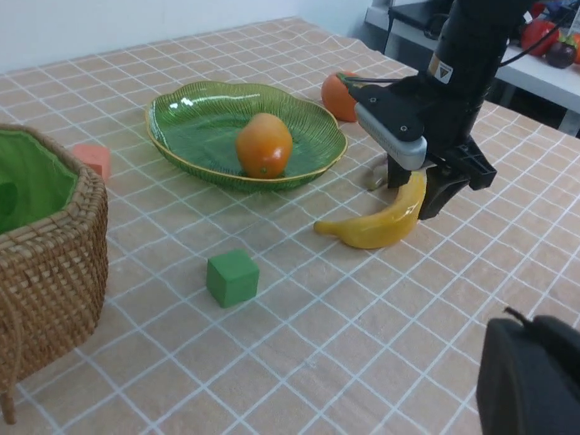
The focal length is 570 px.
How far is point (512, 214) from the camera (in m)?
0.762
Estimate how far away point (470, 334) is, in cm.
55.8
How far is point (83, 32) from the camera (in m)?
0.888
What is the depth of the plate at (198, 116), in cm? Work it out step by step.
Physical size ~ 25.3 cm
Edge pixels: (148, 131), (347, 143)
Size in the image = sqrt((347 - 148)**2 + (143 - 131)**2) = 199 px
Distance from the camera = focal length * physical size / size in the image = 570 * 25.3 / 199 = 72.5 cm
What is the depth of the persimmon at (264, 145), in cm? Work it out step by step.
Physical size ~ 6.8 cm
Edge pixels: (235, 145), (292, 145)
Size in the image = 292 - 235 = 57 px
Distance from the camera = focal length * physical size / size in the image = 570 * 6.8 / 57 = 68.0 cm
